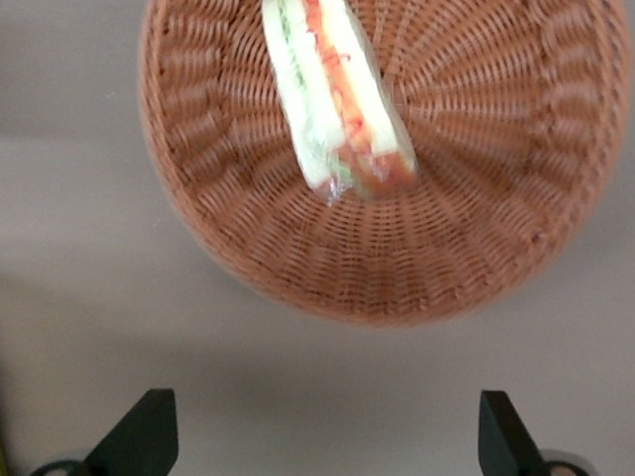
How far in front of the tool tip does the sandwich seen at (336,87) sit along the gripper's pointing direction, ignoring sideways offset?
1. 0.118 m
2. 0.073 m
1

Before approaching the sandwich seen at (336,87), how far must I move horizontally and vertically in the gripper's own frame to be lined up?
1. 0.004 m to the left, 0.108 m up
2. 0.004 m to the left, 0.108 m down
1

